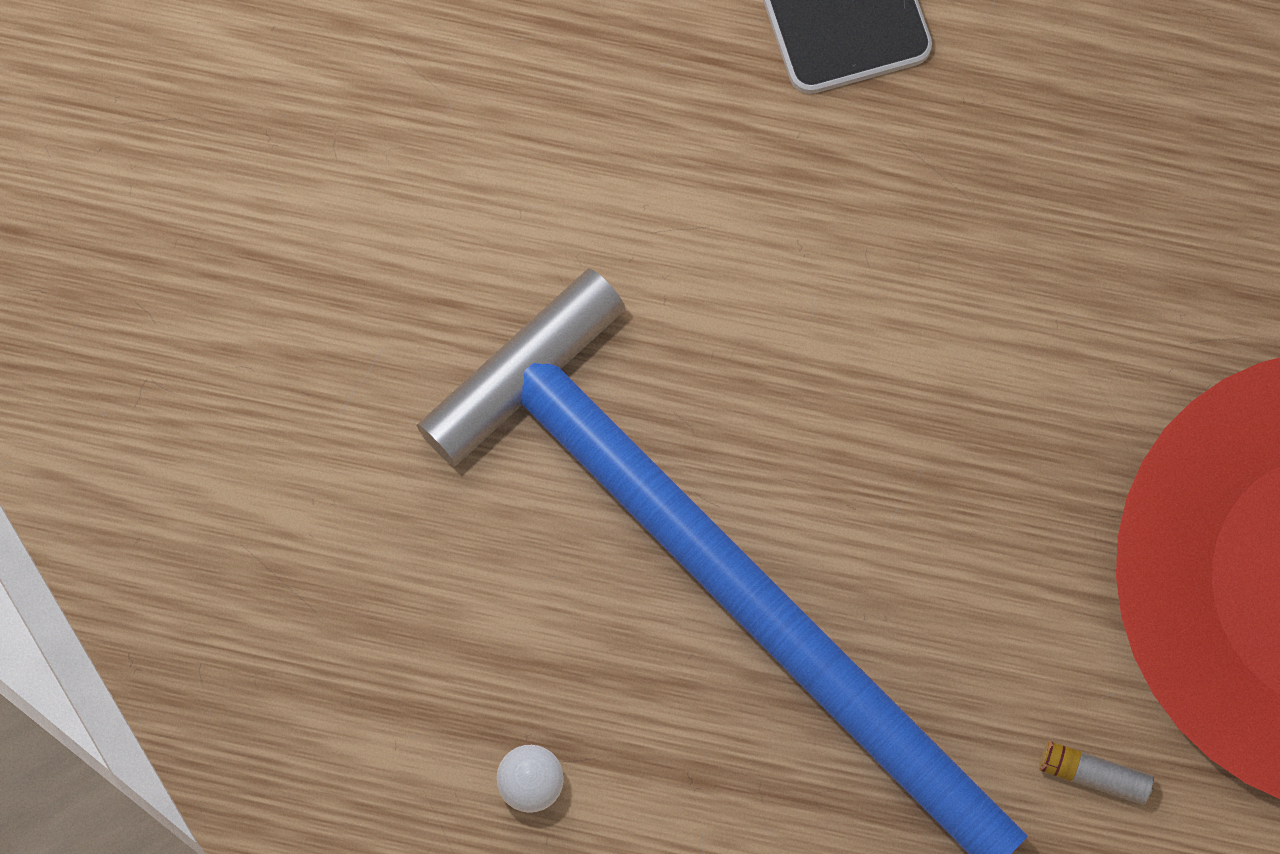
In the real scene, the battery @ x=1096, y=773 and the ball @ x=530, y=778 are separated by 0.26 m, point to point.
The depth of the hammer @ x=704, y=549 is 1.25 m.
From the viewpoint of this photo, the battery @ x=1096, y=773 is 1.24 m away.
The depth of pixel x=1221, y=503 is 1.28 m.
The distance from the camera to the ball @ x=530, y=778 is 1.22 m.
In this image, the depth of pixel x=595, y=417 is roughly 1.27 m.
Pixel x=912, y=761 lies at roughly 1.23 m from the camera.
